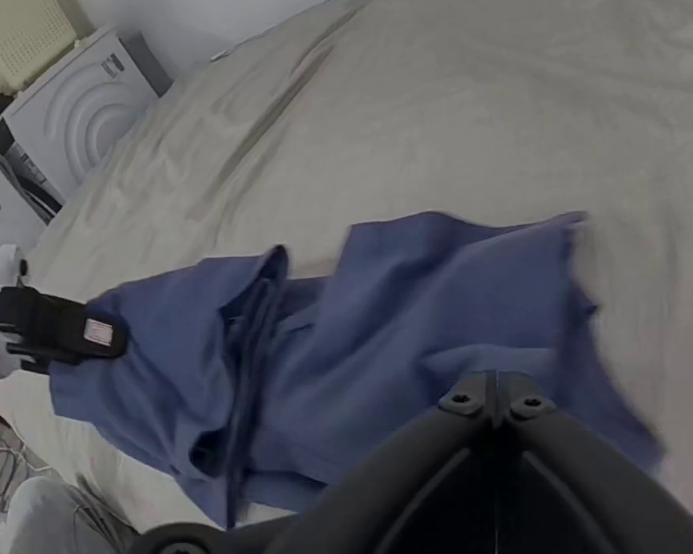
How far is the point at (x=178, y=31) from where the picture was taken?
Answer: 148.7 cm
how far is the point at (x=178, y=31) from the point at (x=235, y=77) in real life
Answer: 80.6 cm
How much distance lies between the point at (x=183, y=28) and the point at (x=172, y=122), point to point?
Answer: 74.7 cm
